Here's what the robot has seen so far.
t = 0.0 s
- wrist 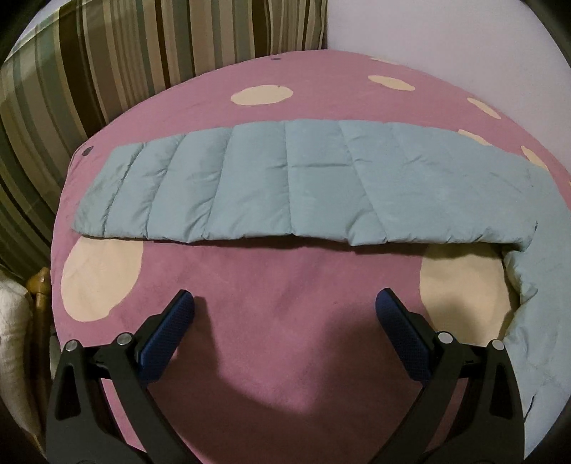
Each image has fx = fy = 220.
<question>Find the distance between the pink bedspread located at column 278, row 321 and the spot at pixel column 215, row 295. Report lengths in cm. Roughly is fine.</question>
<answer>~4 cm.</answer>
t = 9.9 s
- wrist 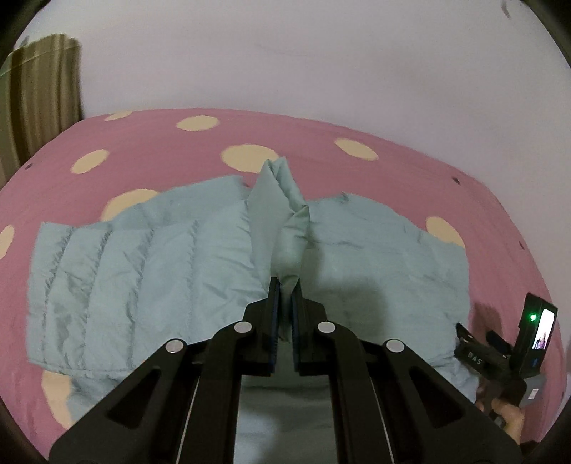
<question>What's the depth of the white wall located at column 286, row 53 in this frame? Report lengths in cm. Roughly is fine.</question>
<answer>~45 cm.</answer>
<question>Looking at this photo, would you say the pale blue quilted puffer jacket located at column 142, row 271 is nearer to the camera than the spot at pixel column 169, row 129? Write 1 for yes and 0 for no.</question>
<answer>1</answer>
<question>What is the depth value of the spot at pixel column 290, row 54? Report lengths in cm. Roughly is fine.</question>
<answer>~45 cm.</answer>
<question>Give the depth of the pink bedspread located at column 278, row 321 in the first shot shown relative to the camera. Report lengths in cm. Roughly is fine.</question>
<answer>~10 cm.</answer>
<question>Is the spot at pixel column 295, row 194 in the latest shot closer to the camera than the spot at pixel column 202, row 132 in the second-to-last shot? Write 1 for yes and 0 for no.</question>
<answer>1</answer>
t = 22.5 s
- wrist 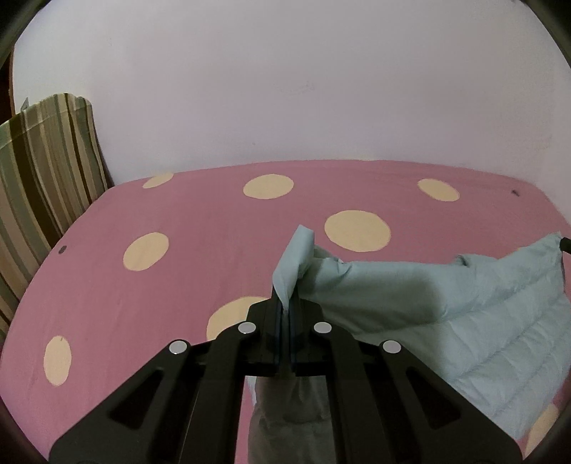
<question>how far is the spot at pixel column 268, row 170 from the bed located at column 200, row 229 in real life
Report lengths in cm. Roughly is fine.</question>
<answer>~23 cm.</answer>
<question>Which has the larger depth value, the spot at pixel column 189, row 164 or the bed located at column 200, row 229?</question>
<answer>The spot at pixel column 189, row 164.</answer>
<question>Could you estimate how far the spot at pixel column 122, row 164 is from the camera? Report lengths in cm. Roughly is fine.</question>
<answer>~61 cm.</answer>
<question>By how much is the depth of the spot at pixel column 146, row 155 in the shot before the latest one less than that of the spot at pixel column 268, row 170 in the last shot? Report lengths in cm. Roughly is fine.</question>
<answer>17 cm.</answer>
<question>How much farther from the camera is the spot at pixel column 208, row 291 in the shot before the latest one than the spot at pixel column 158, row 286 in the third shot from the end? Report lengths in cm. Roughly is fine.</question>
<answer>5 cm.</answer>
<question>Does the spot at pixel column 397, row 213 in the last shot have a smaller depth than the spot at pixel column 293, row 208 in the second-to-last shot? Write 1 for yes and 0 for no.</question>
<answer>0</answer>
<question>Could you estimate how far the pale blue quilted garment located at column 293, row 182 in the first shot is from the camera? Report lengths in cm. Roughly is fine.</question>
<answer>~15 cm.</answer>
